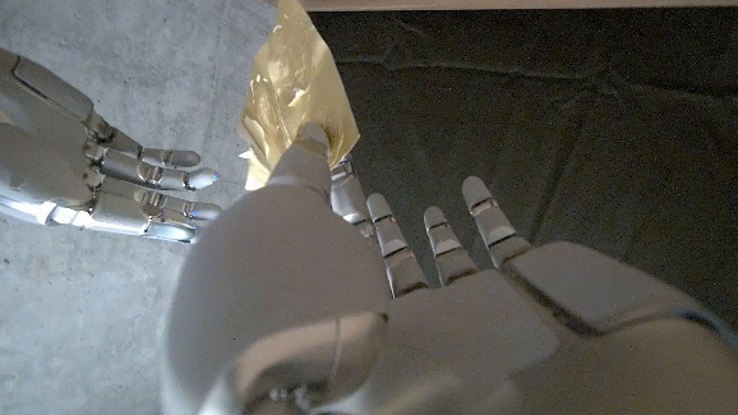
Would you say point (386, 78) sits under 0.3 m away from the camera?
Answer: No.
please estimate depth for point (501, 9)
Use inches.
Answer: I'd estimate 19.8 in.
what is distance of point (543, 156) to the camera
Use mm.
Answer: 445 mm.
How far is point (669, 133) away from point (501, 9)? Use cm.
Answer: Estimated: 31.2 cm.
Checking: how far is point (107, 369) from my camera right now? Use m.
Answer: 0.873 m.
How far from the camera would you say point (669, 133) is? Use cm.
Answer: 36.0 cm, roughly.
